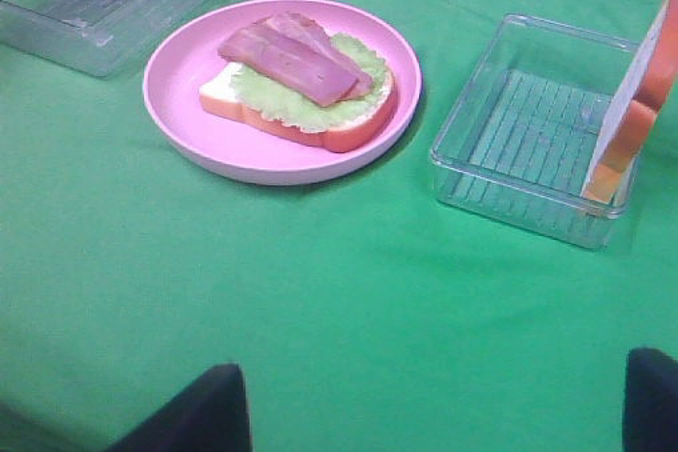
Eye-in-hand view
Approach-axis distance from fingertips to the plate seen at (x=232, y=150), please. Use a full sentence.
Ignoring sideways offset, the plate is ahead of the fingertips along the gripper's axis by 37.9 centimetres.
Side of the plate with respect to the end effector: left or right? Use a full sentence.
The plate is positioned to the gripper's left.
